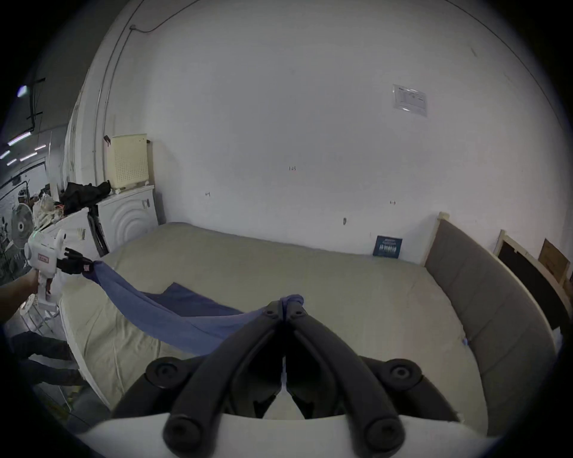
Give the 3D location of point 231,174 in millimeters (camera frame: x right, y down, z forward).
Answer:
(-368, -362, 1052)

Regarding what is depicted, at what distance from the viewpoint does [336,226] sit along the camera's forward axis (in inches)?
39.02

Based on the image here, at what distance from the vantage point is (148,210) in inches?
45.41

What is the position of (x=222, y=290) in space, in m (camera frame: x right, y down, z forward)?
(-0.261, 0.249, 0.627)

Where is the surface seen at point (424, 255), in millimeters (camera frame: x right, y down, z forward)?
(882, 171, 846)

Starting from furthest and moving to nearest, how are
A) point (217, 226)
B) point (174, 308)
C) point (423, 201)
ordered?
point (217, 226), point (423, 201), point (174, 308)

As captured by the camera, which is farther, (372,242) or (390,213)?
(372,242)

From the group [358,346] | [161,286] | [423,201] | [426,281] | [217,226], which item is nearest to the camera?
[358,346]

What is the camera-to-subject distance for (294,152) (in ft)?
2.953

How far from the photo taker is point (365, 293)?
0.637 m

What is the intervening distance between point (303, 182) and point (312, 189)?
6.6 centimetres

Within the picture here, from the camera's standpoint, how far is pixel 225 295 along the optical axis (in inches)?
23.99

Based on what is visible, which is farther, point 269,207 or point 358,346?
point 269,207

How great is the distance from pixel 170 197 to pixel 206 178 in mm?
502

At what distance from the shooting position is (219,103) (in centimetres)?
87.8

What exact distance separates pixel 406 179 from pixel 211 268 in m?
1.144

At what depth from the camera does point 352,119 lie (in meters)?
0.750

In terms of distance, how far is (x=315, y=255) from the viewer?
949 millimetres

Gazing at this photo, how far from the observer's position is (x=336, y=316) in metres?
0.535

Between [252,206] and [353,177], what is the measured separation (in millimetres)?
650

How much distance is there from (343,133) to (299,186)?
398 millimetres

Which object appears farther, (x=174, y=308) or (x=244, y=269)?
(x=244, y=269)

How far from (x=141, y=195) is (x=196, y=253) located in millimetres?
839
